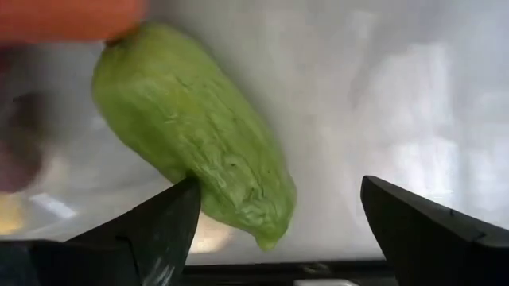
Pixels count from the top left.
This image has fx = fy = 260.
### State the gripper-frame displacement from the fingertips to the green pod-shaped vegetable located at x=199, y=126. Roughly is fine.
left: 3 cm, up: 3 cm, back: 0 cm

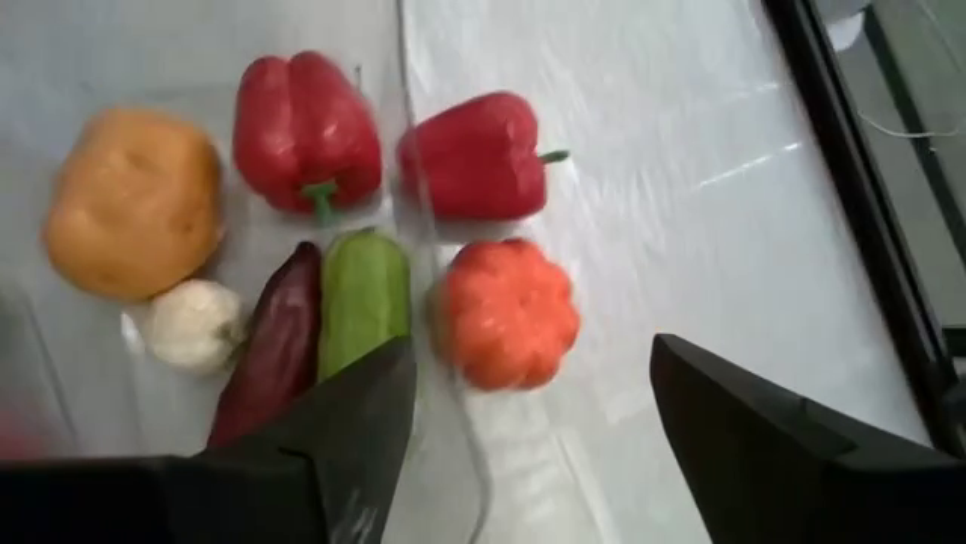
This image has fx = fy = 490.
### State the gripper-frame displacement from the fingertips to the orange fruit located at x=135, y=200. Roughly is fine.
left: 16 cm, up: 1 cm, forward: 11 cm

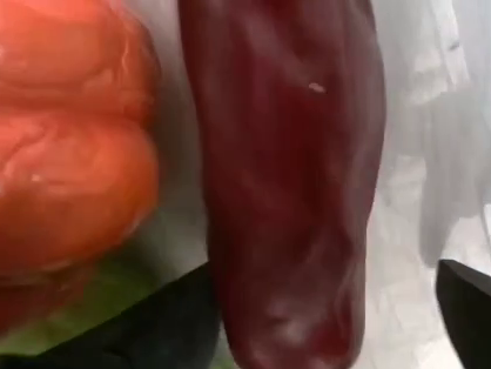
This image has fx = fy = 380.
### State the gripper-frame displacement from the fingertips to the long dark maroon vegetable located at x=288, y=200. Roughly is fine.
left: 1 cm, up: 3 cm, back: 2 cm

